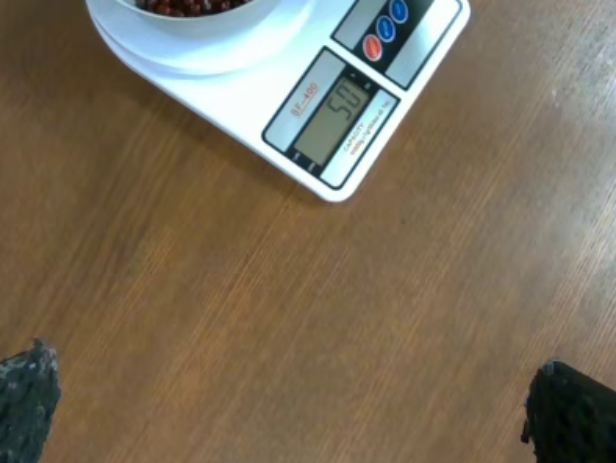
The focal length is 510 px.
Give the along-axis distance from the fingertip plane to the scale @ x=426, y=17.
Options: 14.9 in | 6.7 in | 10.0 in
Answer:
10.0 in
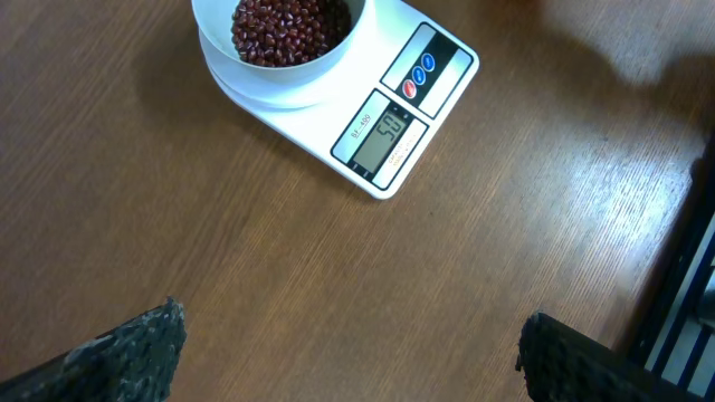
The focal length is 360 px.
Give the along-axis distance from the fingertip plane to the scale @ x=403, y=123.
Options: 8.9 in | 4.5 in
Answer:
8.9 in
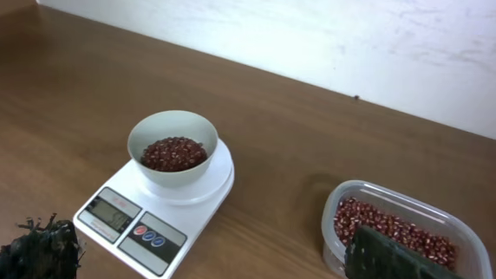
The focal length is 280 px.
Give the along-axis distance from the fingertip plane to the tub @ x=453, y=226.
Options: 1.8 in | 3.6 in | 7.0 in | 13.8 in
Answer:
7.0 in
